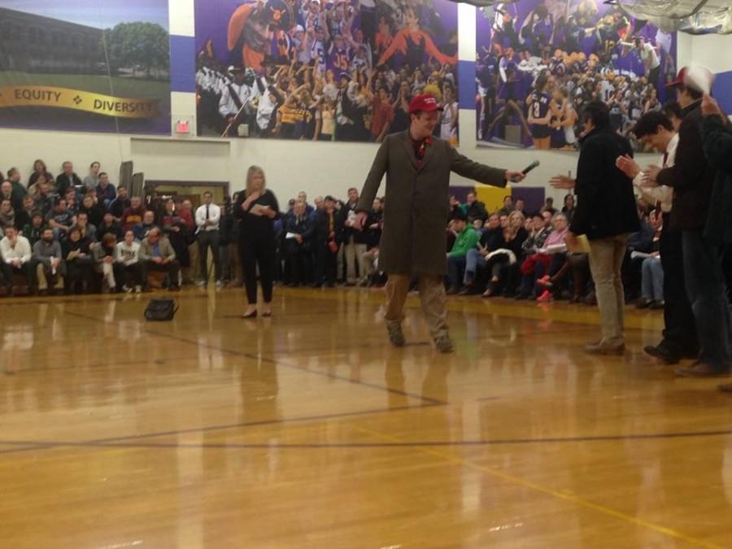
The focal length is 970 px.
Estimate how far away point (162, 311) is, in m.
9.430
